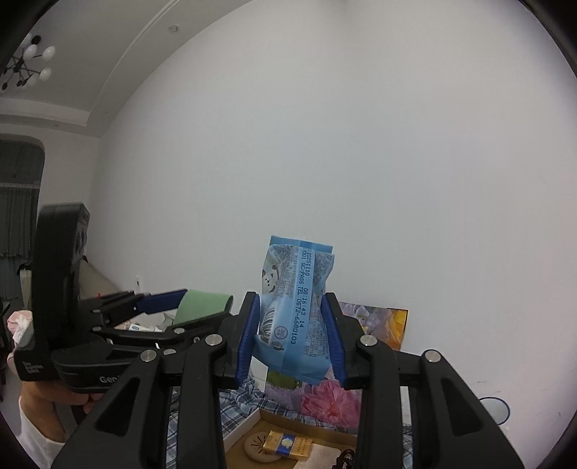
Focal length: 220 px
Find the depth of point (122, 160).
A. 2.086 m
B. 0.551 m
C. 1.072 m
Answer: C
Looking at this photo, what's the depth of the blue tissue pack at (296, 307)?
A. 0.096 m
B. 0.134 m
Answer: A
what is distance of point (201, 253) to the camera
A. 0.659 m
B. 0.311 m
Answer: A
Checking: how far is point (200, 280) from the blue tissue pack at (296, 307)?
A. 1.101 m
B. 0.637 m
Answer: B
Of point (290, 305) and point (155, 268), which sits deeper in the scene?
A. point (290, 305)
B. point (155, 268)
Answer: B
